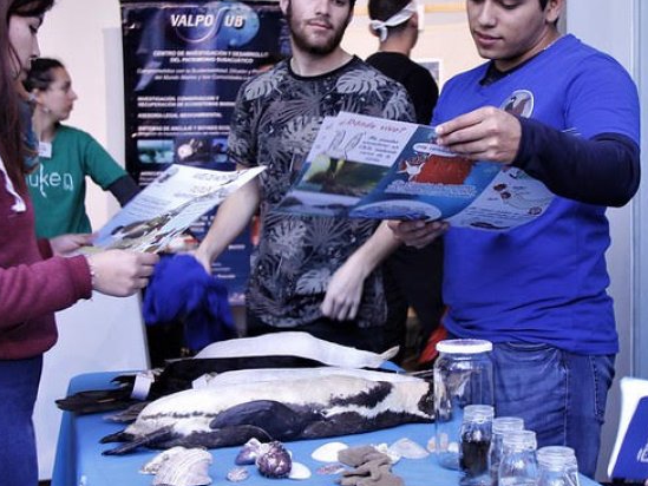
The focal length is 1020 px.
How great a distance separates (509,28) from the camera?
1941mm

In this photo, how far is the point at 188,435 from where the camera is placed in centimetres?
170

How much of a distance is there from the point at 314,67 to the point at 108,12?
3.61m

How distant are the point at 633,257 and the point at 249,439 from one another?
1.52 metres

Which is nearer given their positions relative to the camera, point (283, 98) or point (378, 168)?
point (378, 168)

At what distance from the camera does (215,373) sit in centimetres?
209

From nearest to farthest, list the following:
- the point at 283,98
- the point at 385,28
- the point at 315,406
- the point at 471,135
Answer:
1. the point at 471,135
2. the point at 315,406
3. the point at 283,98
4. the point at 385,28

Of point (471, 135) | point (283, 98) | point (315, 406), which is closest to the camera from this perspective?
point (471, 135)

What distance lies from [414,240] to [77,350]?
2.26 meters

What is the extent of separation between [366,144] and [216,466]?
0.56 metres

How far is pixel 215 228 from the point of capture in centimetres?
259

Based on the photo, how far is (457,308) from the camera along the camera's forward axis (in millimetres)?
2028

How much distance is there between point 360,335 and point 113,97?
371cm

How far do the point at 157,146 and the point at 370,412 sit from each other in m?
3.97

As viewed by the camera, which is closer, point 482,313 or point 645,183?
point 482,313

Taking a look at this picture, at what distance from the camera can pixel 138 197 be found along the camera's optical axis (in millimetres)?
1928

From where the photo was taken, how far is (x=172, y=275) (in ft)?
7.78

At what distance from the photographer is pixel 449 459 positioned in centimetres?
156

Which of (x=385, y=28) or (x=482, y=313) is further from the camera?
(x=385, y=28)

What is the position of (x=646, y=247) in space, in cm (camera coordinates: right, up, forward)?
(90, -1, 279)

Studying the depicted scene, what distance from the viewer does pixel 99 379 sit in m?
2.49

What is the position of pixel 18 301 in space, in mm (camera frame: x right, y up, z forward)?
(-462, -88, 1563)

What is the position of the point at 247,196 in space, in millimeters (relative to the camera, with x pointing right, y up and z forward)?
(-195, 119, 2596)
